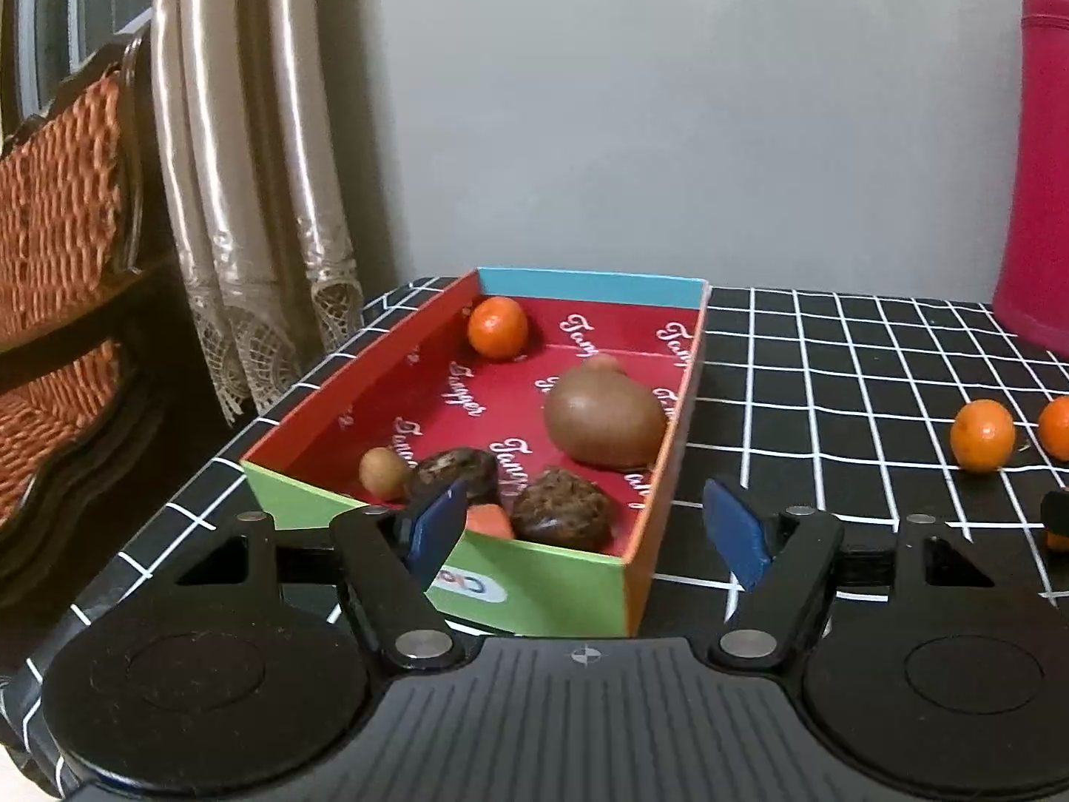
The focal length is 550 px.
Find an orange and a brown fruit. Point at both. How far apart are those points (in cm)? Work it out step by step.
Orange: pixel (983, 429), depth ≈ 23.0 cm
Brown fruit: pixel (605, 419), depth ≈ 25.5 cm
Offset in the image plane ≈ 19.7 cm
Depth offset = 25.5 − 23.0 = 2.5 cm
Total distance = √(offset in the image plane² + depth offset²) = √(19.7² + 2.5²) = 19.9 cm
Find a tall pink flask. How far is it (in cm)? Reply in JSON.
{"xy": [1036, 296], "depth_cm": 35.1}
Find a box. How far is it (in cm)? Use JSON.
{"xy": [416, 393], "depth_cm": 32.7}
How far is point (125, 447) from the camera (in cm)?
49.8
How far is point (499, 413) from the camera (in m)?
0.33
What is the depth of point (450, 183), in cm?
56.7
